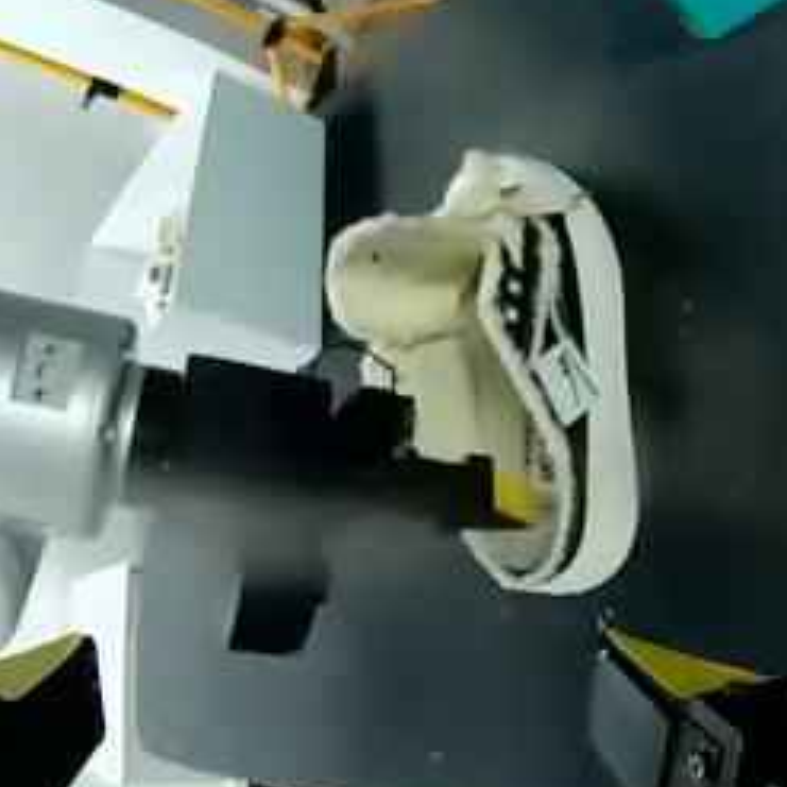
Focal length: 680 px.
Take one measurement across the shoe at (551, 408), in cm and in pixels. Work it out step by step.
True span ≈ 18.5 cm
Edges: (432, 214), (633, 540)
Apparent span = √((633 - 432)² + (540 - 214)²) = 383 px
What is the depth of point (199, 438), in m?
0.256
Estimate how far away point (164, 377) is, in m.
0.265
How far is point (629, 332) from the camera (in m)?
0.336
